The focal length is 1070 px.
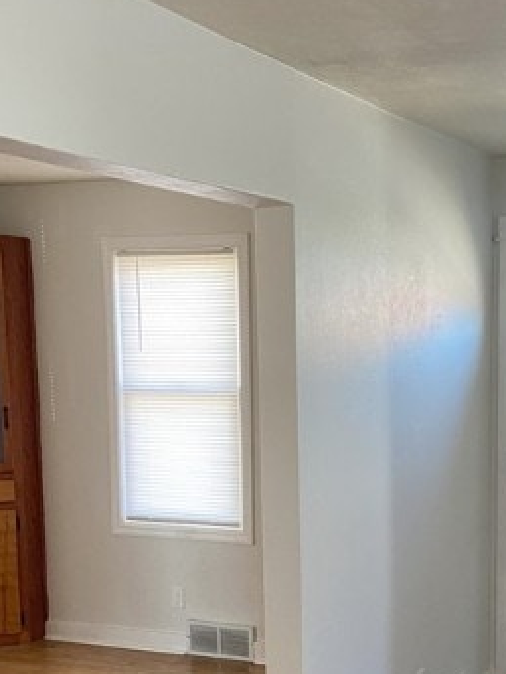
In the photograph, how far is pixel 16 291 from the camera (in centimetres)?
585

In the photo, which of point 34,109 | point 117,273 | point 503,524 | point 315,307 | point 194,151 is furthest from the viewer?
point 117,273

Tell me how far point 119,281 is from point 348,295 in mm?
2461

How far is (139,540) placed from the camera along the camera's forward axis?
18.7ft

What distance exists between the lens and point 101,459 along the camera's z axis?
579cm

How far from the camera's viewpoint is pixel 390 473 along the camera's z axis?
3744 mm

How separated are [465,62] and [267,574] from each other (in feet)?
5.16

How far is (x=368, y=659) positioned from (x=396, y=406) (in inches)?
35.1

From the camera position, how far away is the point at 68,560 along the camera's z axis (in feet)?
19.4

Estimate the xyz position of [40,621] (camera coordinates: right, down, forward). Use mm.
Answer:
(-1165, 1564, 5915)

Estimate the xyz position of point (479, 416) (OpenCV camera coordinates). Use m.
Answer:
(0.98, 0.34, 4.59)

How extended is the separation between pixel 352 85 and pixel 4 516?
3.38 m

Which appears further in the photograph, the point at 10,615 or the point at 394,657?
the point at 10,615

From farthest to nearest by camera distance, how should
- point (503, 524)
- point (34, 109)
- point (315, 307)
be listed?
point (503, 524) → point (315, 307) → point (34, 109)

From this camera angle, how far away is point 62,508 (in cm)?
593

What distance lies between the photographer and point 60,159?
7.76 feet

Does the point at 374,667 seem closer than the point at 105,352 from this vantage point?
Yes

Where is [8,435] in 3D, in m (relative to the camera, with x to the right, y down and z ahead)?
(-1.27, 0.53, 5.81)

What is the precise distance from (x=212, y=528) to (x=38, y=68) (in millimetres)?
3586

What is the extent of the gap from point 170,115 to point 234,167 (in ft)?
0.96

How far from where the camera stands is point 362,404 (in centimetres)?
355

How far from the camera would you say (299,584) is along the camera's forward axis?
124 inches

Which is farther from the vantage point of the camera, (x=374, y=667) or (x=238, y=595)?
(x=238, y=595)
